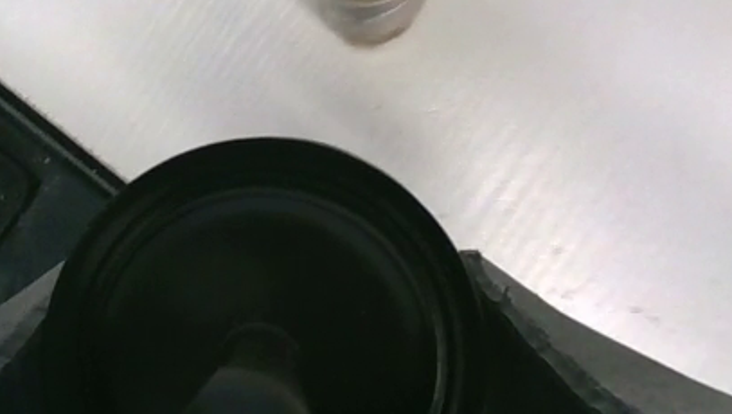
<question>Which one is less deep in the scene, pixel (312, 281) or pixel (67, 179)?</question>
<answer>Pixel (312, 281)</answer>
<question>At what distance from the camera does pixel (468, 85) appear?</question>
<answer>~0.293 m</answer>
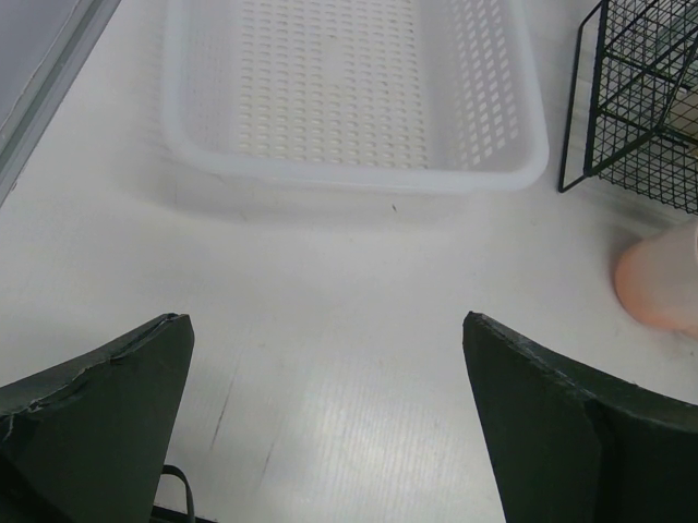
<question>Which one is less deep in the scene, pixel (527, 218) or pixel (510, 142)?</question>
<answer>Pixel (510, 142)</answer>
<question>At what distance from the camera does pixel (380, 80) appear?</question>
<answer>~0.460 m</answer>
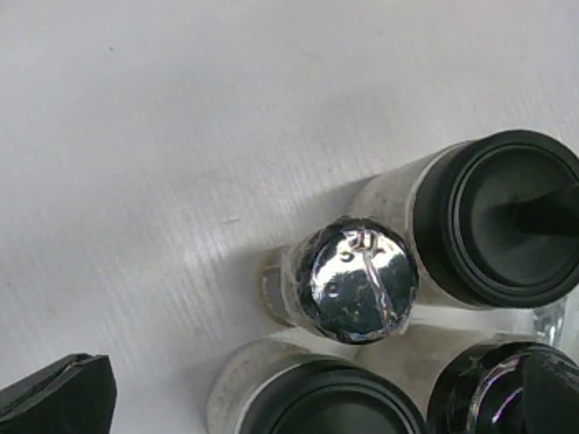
<question>Which one is less deep in the scene, pixel (327, 236) or pixel (35, 309)?</question>
<answer>Pixel (327, 236)</answer>
<question>At what distance from the camera does pixel (261, 162) appear?</question>
<answer>~0.335 m</answer>
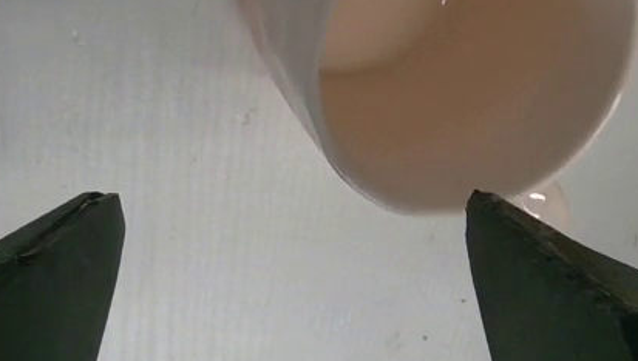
<question>Which one is less deep in the scene, pixel (524, 195) or pixel (96, 40)?</question>
<answer>Pixel (524, 195)</answer>
<question>At what distance from the camera does pixel (399, 273) appear?</question>
<answer>~0.305 m</answer>
